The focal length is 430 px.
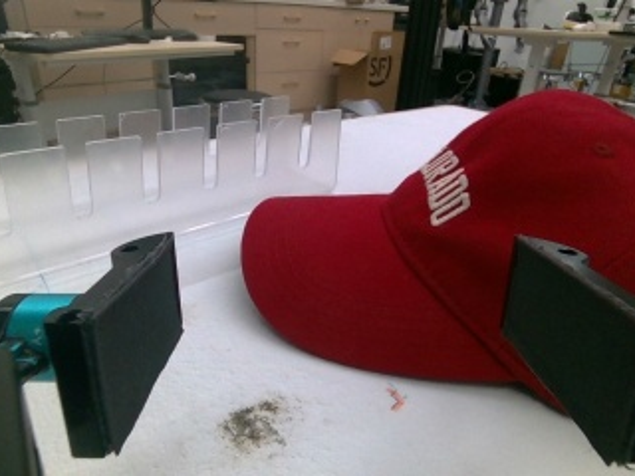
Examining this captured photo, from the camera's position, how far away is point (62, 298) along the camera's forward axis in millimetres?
76

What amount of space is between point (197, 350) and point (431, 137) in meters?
0.429

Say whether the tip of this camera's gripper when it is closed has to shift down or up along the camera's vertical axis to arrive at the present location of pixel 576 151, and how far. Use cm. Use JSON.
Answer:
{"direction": "up", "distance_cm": 4.4}

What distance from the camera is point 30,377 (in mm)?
69

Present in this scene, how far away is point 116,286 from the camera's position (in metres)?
0.073

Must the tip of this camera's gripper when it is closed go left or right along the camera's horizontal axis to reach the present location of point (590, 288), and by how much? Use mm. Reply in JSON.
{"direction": "right", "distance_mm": 42}

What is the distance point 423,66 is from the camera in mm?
2265

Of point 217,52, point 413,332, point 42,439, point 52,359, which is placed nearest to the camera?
point 52,359

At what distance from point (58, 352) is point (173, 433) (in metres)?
0.100

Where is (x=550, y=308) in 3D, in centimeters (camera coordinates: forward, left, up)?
(8.7, -4.6, -1.4)

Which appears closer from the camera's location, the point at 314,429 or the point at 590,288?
the point at 590,288

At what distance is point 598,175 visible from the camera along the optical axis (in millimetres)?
180

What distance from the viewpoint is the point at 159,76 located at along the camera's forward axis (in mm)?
1893

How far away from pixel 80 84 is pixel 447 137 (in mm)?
2125

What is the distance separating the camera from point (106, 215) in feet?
0.775

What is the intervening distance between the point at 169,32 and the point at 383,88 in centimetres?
164.5

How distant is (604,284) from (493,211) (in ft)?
0.389

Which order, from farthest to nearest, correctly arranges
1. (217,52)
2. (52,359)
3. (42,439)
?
(217,52) > (42,439) > (52,359)

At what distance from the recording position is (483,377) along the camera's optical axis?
175 mm

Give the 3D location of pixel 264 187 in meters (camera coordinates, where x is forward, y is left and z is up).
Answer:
(0.306, 0.038, 0.036)

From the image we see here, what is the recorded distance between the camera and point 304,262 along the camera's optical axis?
202 mm

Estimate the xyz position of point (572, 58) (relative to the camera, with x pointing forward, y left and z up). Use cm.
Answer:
(304.5, -176.8, 124.8)

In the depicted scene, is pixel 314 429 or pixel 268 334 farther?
pixel 268 334

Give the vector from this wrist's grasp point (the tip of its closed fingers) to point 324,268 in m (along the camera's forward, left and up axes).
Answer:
(0.085, 0.002, -0.007)

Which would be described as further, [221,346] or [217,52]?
[217,52]

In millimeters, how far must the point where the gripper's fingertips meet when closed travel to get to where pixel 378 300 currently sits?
78

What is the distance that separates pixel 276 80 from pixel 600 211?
9.873ft
